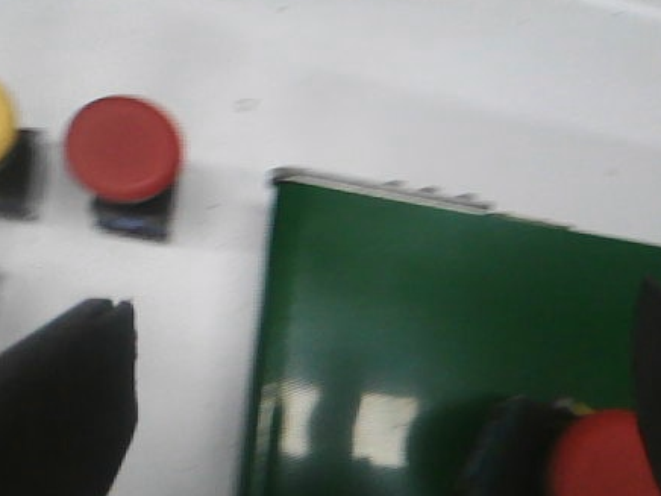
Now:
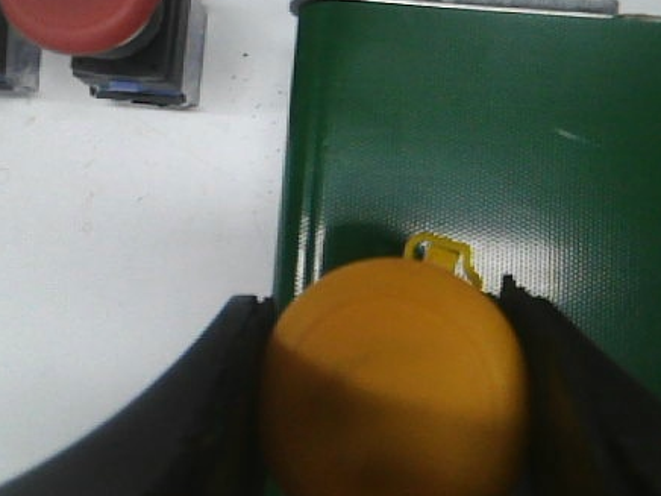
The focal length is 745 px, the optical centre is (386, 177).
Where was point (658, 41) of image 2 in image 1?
[513, 234]
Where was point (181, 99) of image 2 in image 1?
[164, 236]
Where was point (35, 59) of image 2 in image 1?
[47, 195]
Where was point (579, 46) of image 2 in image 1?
[463, 232]
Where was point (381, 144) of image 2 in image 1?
[325, 286]
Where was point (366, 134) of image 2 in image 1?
[315, 277]
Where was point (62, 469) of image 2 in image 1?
on the gripper
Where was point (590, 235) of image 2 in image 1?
[462, 362]
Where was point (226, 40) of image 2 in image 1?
[199, 194]
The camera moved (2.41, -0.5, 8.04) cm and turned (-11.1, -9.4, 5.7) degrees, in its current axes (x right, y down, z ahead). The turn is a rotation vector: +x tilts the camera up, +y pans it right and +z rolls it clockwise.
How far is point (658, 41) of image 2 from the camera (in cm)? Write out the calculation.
In image 1: (513, 234)
Lens distortion: small
Corrected for the turn = (513, 234) rotated by (11.1, 9.4, -5.7) degrees = (643, 68)
Shift in y = 68 − 41 = 27 px
Pixels from centre = 68 − 177 = -109 px
Depth = (focal length × move down − pixels from centre × move ahead) ÷ shift = (745 × (-0.5) − (-109) × 8.04) ÷ 27 = (-372.5 − (-876.36)) ÷ 27 = 503.86 ÷ 27 = 18.7 cm
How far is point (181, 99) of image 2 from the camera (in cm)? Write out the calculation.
In image 1: (164, 236)
Lens distortion: small
Corrected for the turn = (164, 236) rotated by (11.1, 9.4, -5.7) degrees = (292, 107)
Shift in x = 292 − 181 = 111 px
Pixels from centre = 292 − 386 = -94 px
Depth = (focal length × move right − pixels from centre × move ahead) ÷ shift = (745 × 2.41 − (-94) × 8.04) ÷ 111 = (1795.45 − (-755.76)) ÷ 111 = 2551.21 ÷ 111 = 23.0 cm
